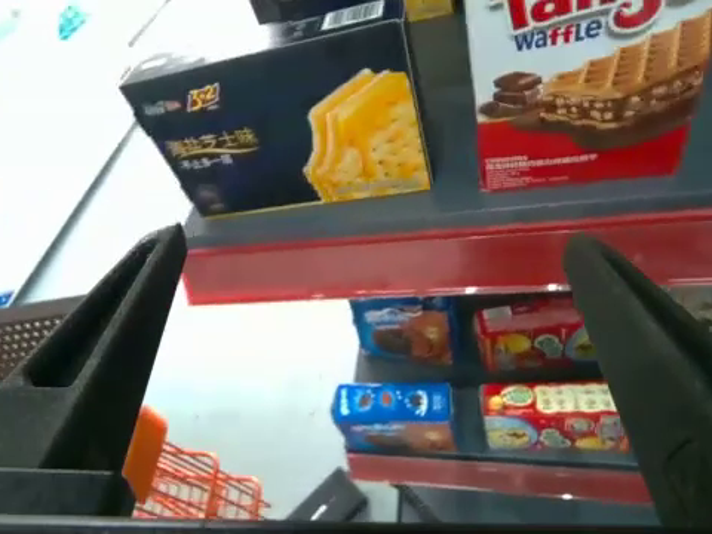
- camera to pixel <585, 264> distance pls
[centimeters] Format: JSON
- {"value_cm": 11.5}
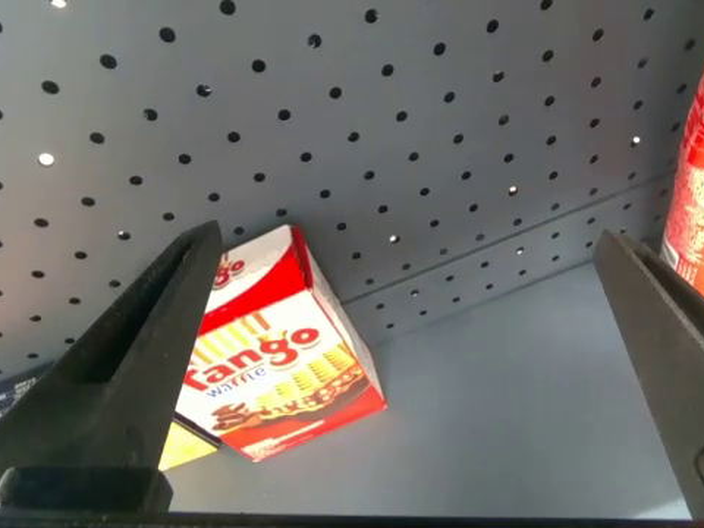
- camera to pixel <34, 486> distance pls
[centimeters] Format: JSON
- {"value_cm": 6.5}
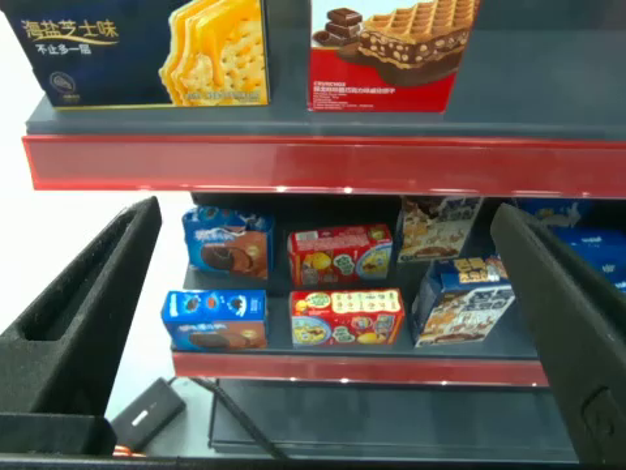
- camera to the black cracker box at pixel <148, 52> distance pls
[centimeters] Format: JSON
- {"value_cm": 27.1}
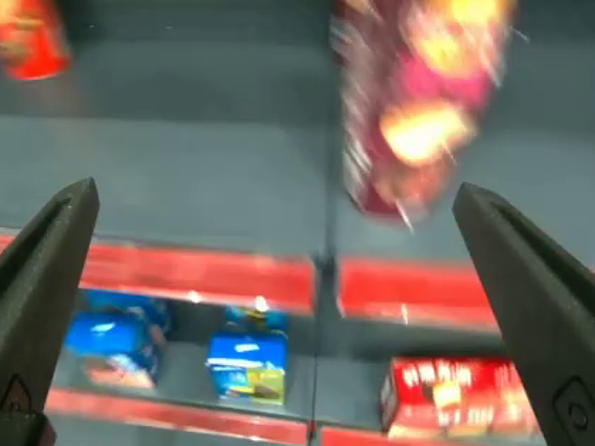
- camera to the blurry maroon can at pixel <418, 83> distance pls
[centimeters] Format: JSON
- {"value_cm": 30.2}
